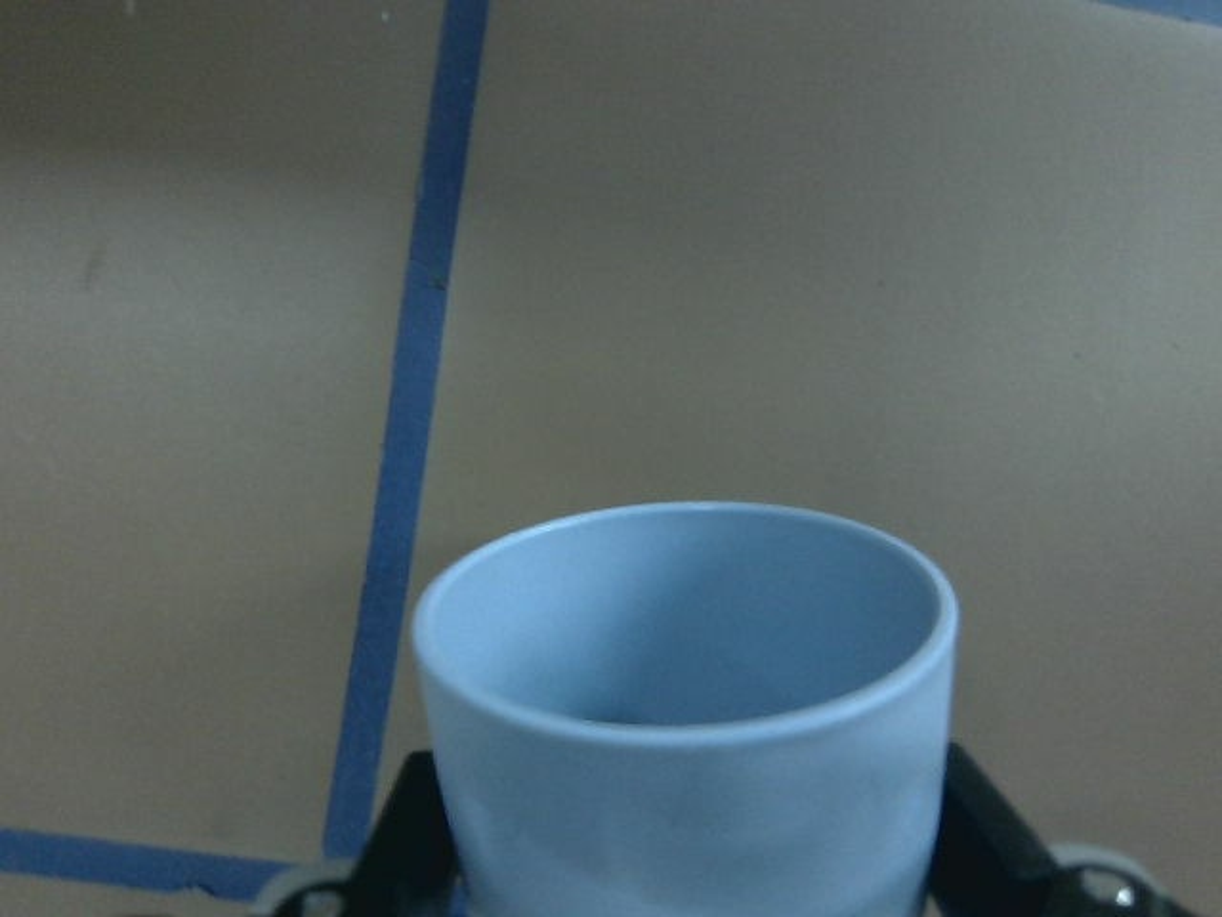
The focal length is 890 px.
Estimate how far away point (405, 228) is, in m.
0.201
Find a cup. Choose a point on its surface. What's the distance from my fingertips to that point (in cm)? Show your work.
Where the fingertips would meet: pixel (680, 778), depth ≈ 16.0 cm
Cup: pixel (690, 698), depth ≈ 17.1 cm
Forward = object depth − fingertip depth = 17.1 − 16.0 = 1.1 cm
Right of the fingertips ≈ 0.3 cm
Down from the fingertips ≈ -1.1 cm
Straight-line distance = √(forward² + right² + down²) = √(1.1² + 0.3² + (-1.1)²) = 1.6 cm
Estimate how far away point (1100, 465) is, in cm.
21.8
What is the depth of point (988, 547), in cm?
21.5
